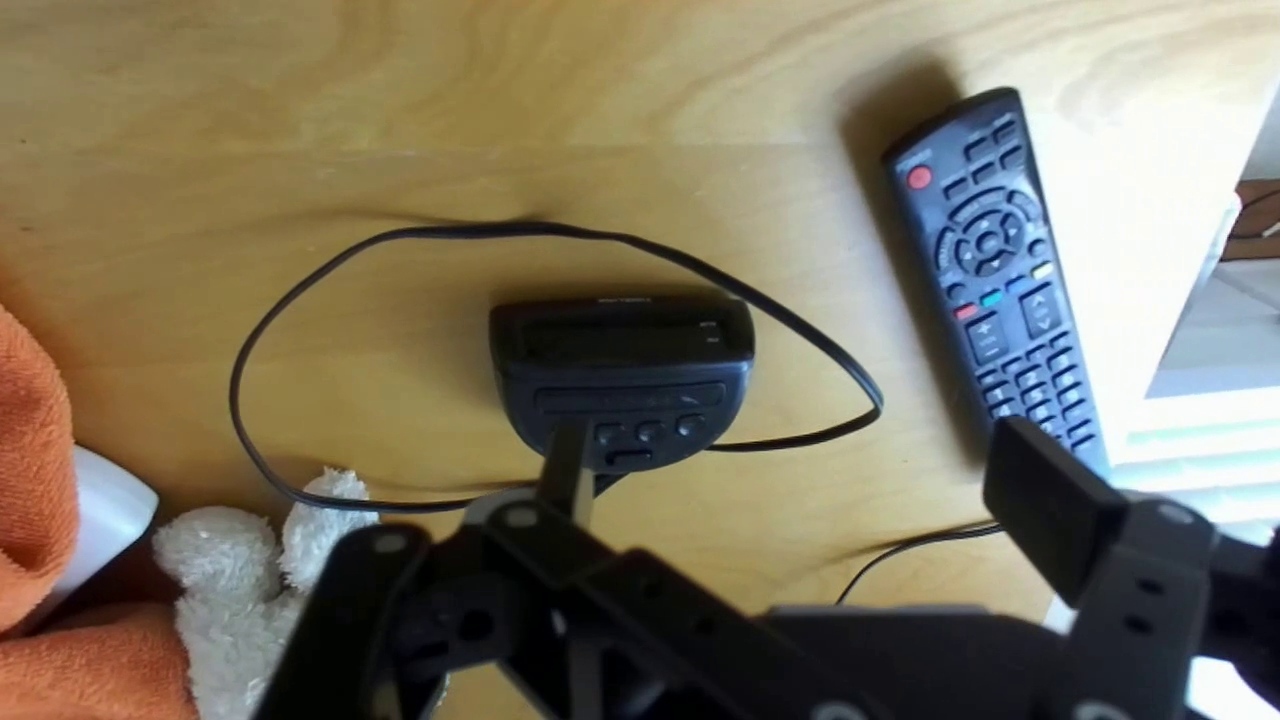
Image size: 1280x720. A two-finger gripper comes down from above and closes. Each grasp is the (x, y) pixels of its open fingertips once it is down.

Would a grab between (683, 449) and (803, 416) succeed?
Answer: No

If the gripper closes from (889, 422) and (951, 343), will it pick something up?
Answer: No

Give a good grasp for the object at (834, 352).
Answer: [[809, 381], [883, 356]]

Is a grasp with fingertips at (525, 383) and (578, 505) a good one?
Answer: No

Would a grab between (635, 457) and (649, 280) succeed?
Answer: Yes

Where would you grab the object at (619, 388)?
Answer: [[577, 421], [760, 349]]

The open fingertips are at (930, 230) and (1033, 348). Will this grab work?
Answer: No

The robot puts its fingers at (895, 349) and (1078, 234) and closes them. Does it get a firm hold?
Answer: Yes

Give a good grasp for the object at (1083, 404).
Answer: [[911, 344], [1067, 262]]

